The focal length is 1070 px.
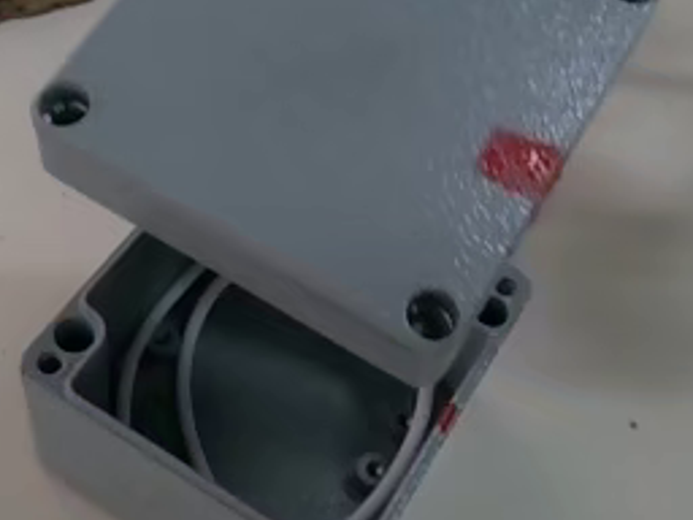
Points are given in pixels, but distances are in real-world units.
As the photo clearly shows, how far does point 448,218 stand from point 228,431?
8.6 centimetres

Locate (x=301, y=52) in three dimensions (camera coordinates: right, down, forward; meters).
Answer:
(-0.007, -0.031, 0.163)

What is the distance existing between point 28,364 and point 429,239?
0.080m

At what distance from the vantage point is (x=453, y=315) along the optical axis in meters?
0.147

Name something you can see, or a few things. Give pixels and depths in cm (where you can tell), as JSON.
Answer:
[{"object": "deeper square grey plastic box", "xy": [266, 486]}, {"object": "shallow square grey plastic lid", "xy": [342, 106], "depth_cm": 16.0}]

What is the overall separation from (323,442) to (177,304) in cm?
4.4

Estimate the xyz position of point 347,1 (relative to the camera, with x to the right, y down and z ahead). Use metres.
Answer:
(0.000, -0.040, 0.168)

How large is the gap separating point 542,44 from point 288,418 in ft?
0.317

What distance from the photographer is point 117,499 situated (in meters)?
0.205

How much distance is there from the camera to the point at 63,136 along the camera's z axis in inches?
5.97

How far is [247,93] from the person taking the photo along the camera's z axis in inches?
6.25

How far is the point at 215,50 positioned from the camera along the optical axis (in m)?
0.162

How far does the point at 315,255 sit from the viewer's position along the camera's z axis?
0.149 meters

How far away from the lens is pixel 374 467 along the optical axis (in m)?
0.220

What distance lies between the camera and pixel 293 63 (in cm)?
16.2
